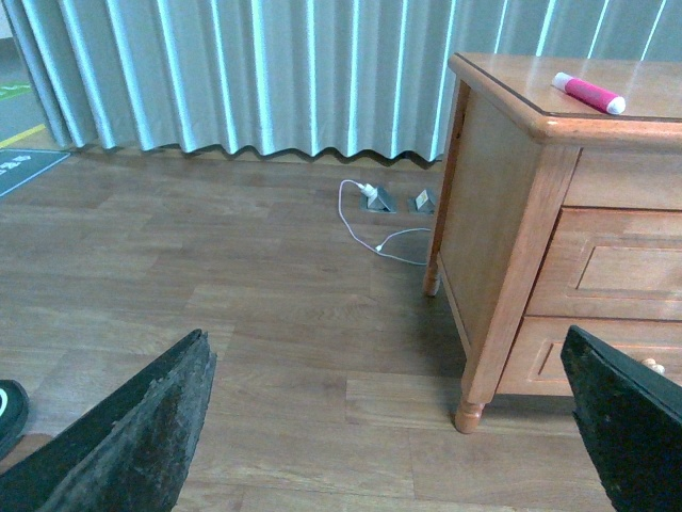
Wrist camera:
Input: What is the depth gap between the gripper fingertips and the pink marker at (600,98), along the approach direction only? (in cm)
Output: About 34.5 cm.
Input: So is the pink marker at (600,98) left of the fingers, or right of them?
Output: I'm going with right.
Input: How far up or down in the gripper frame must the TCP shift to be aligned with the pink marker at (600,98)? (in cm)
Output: Move 0.4 cm up.
